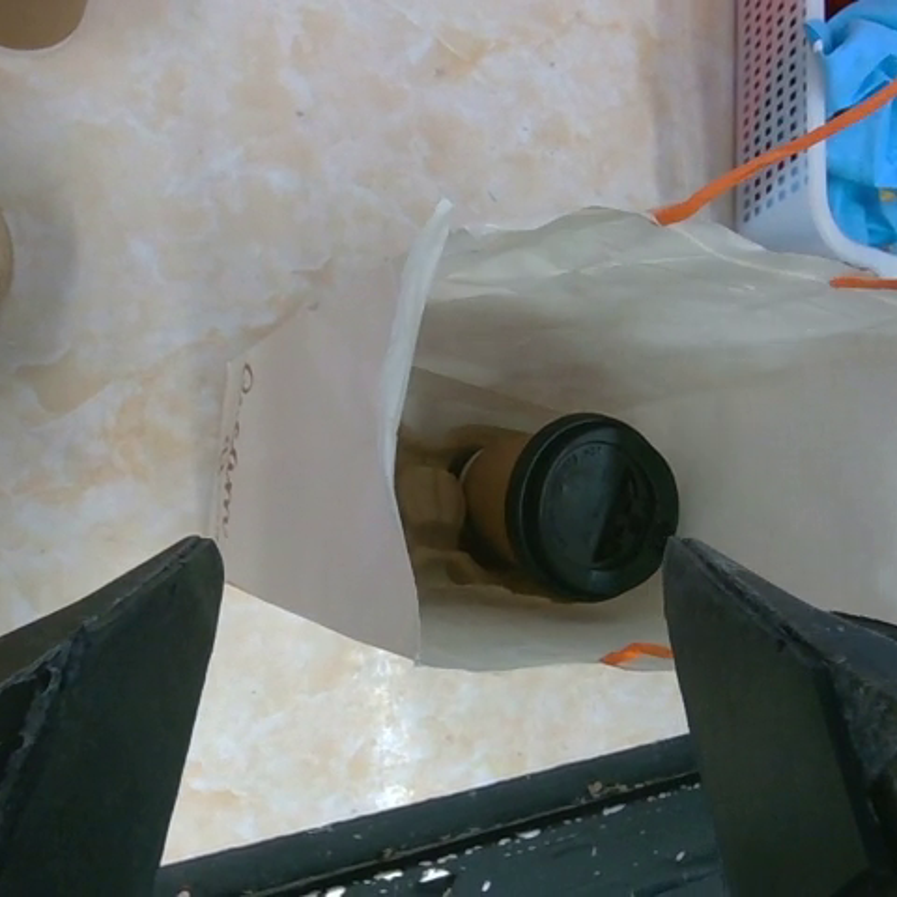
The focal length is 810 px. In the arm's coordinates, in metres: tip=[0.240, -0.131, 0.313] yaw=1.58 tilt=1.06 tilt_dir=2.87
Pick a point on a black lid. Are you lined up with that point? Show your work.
Black lid: at (593, 494)
Going straight down, the gripper lands at: (184, 552)
Error right in the picture: about 0.162 m
Error up in the picture: about 0.028 m
Picture right, in the arm's axes = (cos(yaw), sin(yaw)) = (cos(1.58), sin(1.58)) = (-0.009, 1.000)
Picture up, in the arm's axes = (-sin(yaw), cos(yaw)) = (-1.000, -0.009)
Move = error right * picture right + error up * picture up = 0.162 * (-0.009, 1.000) + 0.028 * (-1.000, -0.009) = (-0.029, 0.162) m
Target = tip + move = (0.240, -0.131) + (-0.029, 0.162) = (0.211, 0.031) m
Length of the move = sqrt((-0.029)^2 + 0.162^2) = 0.165 m
Lined up (within 0.02 m)? 0.165 >= 0.02, so no
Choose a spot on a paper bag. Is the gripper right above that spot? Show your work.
Paper bag: at (802, 400)
Going straight down, the gripper lands at: (184, 552)
Error right in the picture: about 0.214 m
Error up in the picture: about 0.063 m
Picture right, in the arm's axes = (cos(yaw), sin(yaw)) = (cos(1.58), sin(1.58)) = (-0.009, 1.000)
Picture up, in the arm's axes = (-sin(yaw), cos(yaw)) = (-1.000, -0.009)
Move = error right * picture right + error up * picture up = 0.214 * (-0.009, 1.000) + 0.063 * (-1.000, -0.009) = (-0.065, 0.213) m
Target = tip + move = (0.240, -0.131) + (-0.065, 0.213) = (0.175, 0.082) m
Length of the move = sqrt((-0.065)^2 + 0.213^2) = 0.223 m
Lined up (within 0.02 m)? 0.223 >= 0.02, so no
